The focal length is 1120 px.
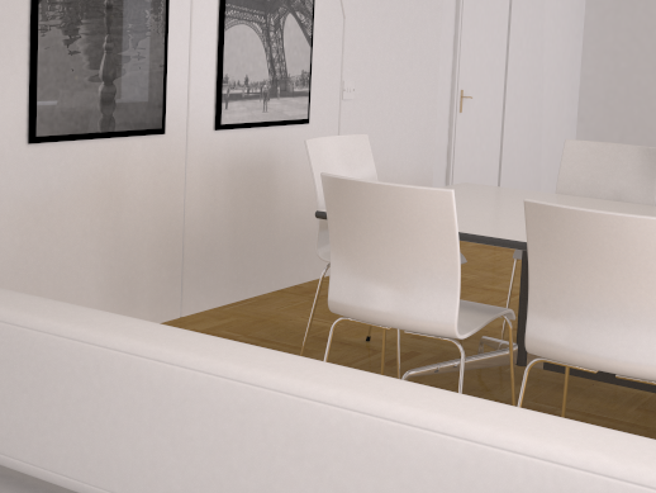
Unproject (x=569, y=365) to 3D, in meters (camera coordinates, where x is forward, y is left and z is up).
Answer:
(3.32, -0.71, -0.35)

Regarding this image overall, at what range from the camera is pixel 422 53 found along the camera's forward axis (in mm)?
6946

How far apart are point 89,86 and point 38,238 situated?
0.65 metres

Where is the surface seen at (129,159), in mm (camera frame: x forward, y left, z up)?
(4914, 863, 383)

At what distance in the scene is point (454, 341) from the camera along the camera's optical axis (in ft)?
11.6

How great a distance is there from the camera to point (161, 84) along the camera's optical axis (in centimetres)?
498

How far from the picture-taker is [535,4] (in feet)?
28.5

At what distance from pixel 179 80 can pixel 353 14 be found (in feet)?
4.92

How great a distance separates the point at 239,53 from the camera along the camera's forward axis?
5.41 metres

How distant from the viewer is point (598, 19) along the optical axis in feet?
31.2

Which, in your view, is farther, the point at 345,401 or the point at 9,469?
the point at 9,469

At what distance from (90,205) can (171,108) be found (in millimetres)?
628

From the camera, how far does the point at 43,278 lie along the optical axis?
15.1 feet

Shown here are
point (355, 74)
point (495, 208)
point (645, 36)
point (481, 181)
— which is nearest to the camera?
point (495, 208)

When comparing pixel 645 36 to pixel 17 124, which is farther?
pixel 645 36

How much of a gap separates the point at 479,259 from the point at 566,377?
11.1 feet

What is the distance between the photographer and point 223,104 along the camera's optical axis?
17.6ft

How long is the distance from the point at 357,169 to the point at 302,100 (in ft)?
3.90

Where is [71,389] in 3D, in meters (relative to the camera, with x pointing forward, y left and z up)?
(1.89, 0.42, -0.23)

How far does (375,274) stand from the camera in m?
3.57

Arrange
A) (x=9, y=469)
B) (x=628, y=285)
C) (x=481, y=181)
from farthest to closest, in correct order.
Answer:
(x=481, y=181) → (x=628, y=285) → (x=9, y=469)

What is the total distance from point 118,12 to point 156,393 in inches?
126

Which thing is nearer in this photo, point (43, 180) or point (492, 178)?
point (43, 180)
